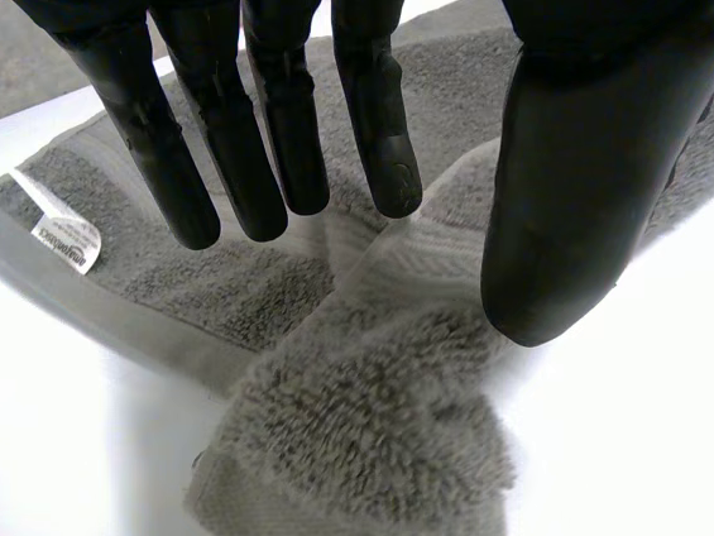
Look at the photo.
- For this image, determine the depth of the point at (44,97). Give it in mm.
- 589 mm, roughly.
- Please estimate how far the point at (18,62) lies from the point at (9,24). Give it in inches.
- ~1.5 in
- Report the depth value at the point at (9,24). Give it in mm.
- 546 mm.
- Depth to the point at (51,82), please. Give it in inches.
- Looks like 23.1 in.
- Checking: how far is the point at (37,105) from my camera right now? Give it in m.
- It's about 0.585 m away.
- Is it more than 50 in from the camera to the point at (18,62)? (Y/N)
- N.
